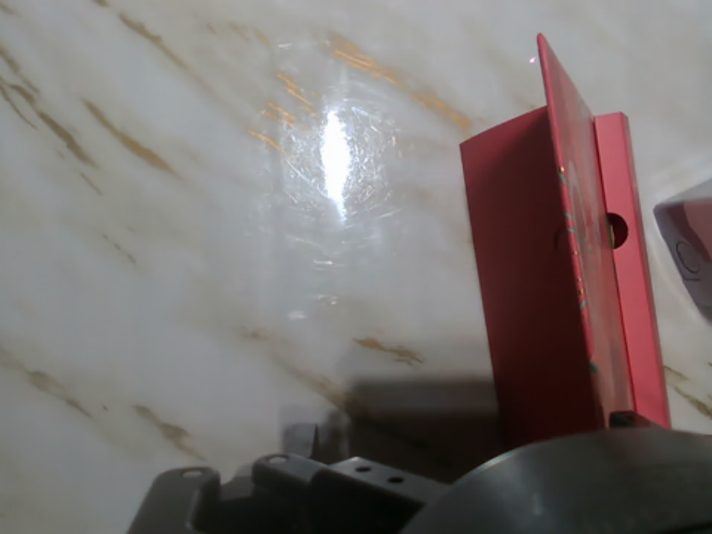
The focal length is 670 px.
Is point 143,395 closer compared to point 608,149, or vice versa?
point 608,149

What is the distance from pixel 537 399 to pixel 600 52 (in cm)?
21.9

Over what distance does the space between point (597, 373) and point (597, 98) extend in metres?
0.296

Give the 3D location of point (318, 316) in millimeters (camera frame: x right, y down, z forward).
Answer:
(-24, 32, 427)

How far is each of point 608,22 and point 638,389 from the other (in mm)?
227

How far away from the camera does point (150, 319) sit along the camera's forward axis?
1.396ft

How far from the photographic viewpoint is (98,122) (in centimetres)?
42.2

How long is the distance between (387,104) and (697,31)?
0.199 meters

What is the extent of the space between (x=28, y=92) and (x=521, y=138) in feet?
0.995

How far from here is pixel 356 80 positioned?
42.4 cm

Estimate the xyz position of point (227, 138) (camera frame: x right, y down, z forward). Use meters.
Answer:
(-0.081, -0.081, 0.424)

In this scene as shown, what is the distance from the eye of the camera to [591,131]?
1.259ft

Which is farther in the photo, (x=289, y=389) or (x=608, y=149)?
(x=289, y=389)

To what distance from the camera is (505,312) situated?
0.410 metres

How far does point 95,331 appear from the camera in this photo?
1.396ft

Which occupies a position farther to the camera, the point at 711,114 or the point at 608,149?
the point at 711,114

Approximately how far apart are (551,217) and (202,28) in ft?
0.800

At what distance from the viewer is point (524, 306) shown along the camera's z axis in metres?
0.392

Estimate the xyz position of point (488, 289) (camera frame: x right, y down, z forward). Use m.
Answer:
(0.083, 0.014, 0.421)

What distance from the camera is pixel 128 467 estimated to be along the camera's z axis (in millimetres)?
428

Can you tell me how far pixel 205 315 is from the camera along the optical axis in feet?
1.397
